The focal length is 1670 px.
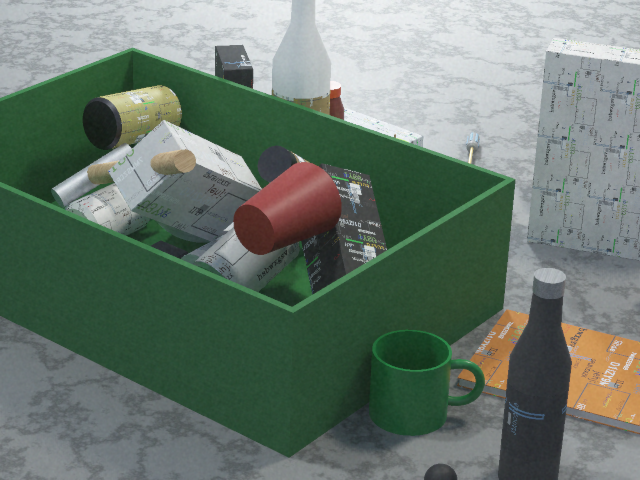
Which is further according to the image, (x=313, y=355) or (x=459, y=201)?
(x=459, y=201)

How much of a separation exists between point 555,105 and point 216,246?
0.465 m

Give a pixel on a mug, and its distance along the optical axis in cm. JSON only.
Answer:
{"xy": [415, 390], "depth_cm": 170.2}

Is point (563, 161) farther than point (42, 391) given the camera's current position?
Yes

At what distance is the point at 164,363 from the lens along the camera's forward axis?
5.768ft

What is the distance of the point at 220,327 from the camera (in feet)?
5.516

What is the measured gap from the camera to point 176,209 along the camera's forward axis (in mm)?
1872

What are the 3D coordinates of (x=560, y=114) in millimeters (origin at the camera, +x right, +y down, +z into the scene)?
(293, -153, 2031)

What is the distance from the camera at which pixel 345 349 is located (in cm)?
170.7

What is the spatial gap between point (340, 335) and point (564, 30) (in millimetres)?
1265

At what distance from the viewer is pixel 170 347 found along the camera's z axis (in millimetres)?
1743

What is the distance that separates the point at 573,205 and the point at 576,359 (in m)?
0.290

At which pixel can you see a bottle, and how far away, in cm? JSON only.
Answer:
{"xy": [537, 387], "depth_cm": 158.6}

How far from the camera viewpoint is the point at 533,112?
2491 mm

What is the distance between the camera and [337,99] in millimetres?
2250

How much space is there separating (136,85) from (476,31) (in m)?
0.775

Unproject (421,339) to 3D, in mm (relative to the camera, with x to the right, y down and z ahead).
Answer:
(107, 105, 1764)

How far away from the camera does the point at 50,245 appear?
1.810 metres

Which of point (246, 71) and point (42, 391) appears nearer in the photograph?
point (42, 391)
